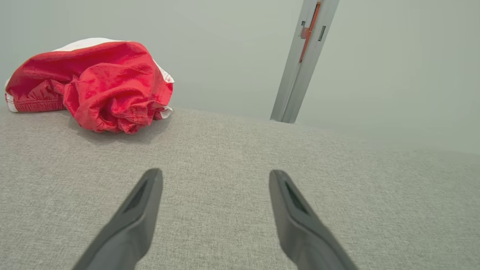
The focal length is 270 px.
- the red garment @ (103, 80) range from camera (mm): 338
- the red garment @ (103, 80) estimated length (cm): 22
